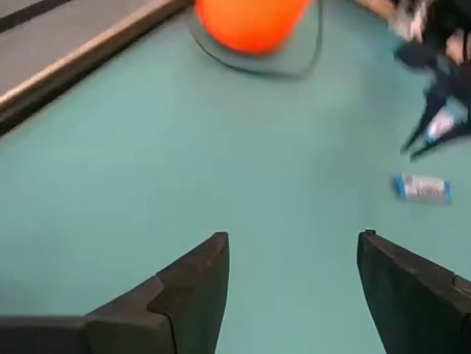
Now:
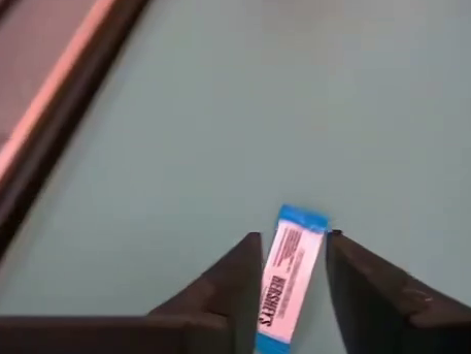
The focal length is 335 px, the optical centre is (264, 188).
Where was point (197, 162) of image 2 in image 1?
[115, 150]
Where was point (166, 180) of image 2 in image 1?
[90, 154]
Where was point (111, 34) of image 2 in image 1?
[87, 61]
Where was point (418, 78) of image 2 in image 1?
[274, 144]
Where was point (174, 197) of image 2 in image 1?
[92, 166]
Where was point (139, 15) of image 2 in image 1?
[110, 57]
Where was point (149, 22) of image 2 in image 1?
[115, 62]
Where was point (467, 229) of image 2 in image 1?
[275, 234]
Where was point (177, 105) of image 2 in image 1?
[115, 114]
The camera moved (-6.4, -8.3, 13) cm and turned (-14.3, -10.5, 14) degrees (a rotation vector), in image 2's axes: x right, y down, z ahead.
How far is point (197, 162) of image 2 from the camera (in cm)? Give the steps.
Match in image 1: (115, 150)
Lens distortion: small
Corrected for the turn = (115, 150) rotated by (14.3, 10.5, -14) degrees = (164, 97)
Disparity in y = 97 - 162 = -65 px
Pixels from centre = 97 - 188 = -91 px
Depth = (focal length · move down - pixels from centre · move ahead) / disparity = (335 · (-8.3) - (-91) · 13) / (-65) = (-2780.5 - (-1183)) / (-65) = -1597.5 / (-65) = 24.6 cm
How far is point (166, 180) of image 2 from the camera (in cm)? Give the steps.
Match in image 1: (90, 154)
Lens distortion: small
Corrected for the turn = (90, 154) rotated by (14.3, 10.5, -14) degrees = (144, 108)
Disparity in y = 108 - 180 = -72 px
Pixels from centre = 108 - 188 = -80 px
Depth = (focal length · move down - pixels from centre · move ahead) / disparity = (335 · (-8.3) - (-80) · 13) / (-72) = (-2780.5 - (-1040)) / (-72) = -1740.5 / (-72) = 24.2 cm
